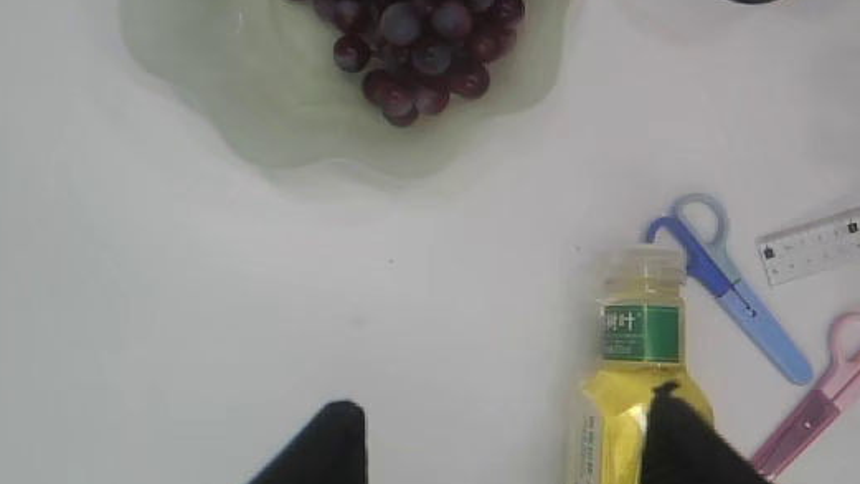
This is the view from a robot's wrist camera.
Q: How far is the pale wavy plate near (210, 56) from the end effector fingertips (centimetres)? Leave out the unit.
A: 33.5
